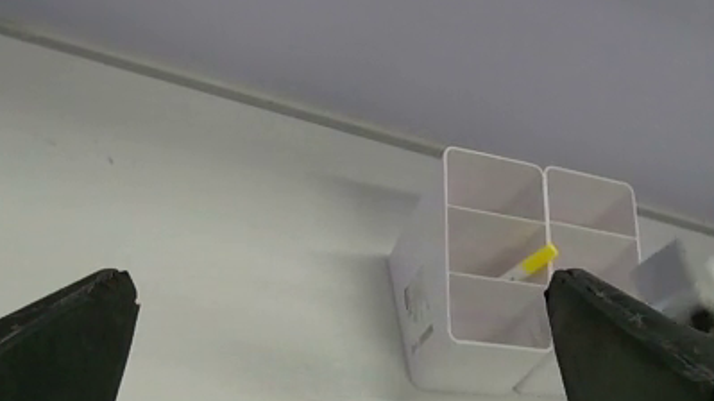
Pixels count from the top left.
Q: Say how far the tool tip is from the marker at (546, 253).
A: 450 mm
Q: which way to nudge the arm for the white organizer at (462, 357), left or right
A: right
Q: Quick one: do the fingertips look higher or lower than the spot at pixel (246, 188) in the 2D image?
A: lower
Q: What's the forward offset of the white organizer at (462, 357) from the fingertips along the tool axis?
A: 161 mm
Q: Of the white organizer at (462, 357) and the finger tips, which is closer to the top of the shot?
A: the finger tips
